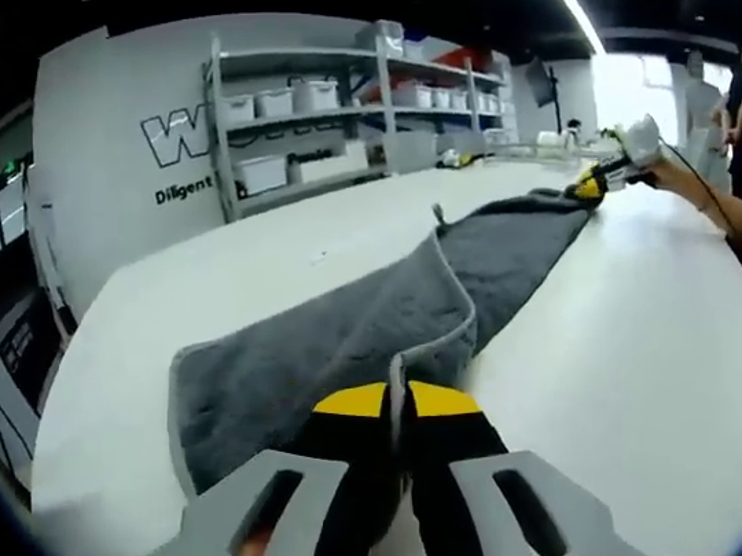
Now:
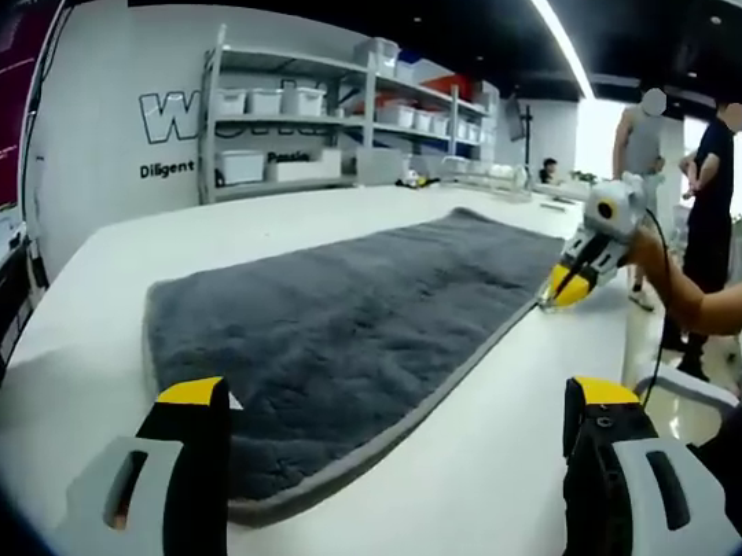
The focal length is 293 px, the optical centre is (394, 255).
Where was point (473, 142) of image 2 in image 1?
[494, 112]
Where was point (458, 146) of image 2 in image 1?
[480, 118]
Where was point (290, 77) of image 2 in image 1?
[296, 74]
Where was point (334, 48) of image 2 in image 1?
[336, 38]
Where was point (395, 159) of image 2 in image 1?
[422, 141]
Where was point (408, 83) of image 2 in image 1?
[420, 61]
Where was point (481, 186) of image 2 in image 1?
[525, 156]
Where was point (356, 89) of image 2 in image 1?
[367, 76]
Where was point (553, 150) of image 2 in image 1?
[574, 110]
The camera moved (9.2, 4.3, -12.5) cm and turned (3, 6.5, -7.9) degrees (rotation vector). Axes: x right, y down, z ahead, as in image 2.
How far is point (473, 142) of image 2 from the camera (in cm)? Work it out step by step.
In image 1: (494, 112)
Lens distortion: too large to triangulate
Estimated depth ≈ 417.8 cm
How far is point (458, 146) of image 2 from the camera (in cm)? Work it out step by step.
In image 1: (480, 118)
Lens distortion: too large to triangulate
Estimated depth ≈ 458.0 cm
